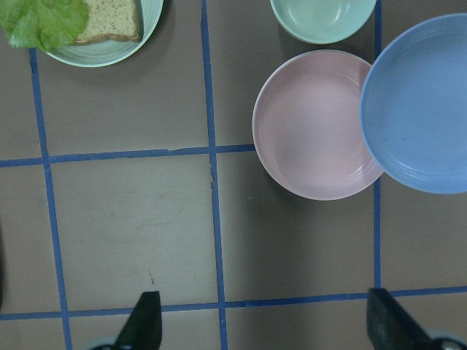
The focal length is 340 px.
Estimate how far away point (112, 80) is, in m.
0.48
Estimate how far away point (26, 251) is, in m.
0.51
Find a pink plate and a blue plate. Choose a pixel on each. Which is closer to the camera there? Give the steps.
Pink plate: pixel (307, 135), depth ~ 48.7 cm
Blue plate: pixel (414, 94), depth ~ 37.5 cm
Comparison: 37.5 < 48.7
Answer: blue plate
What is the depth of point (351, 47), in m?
0.48
